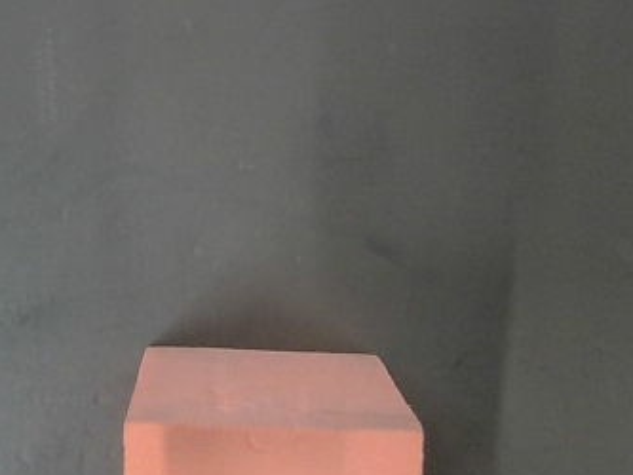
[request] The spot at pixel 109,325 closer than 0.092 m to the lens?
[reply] No
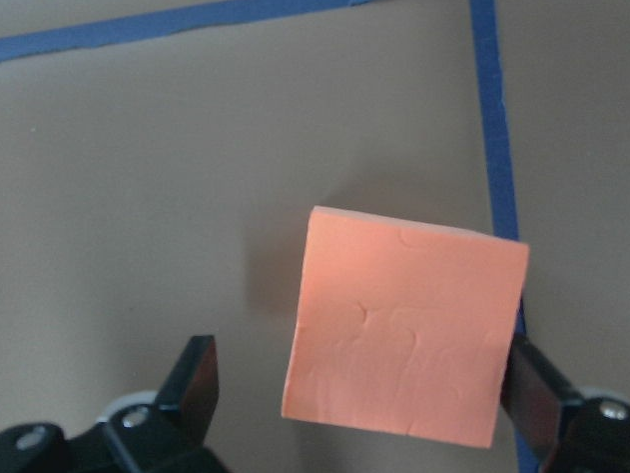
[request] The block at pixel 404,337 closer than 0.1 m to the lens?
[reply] No
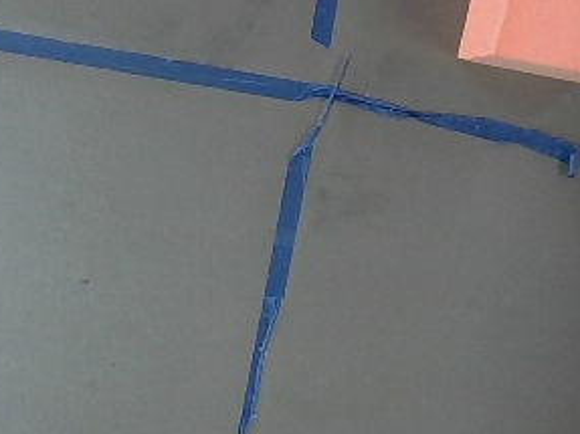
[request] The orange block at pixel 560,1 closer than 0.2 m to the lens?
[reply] No
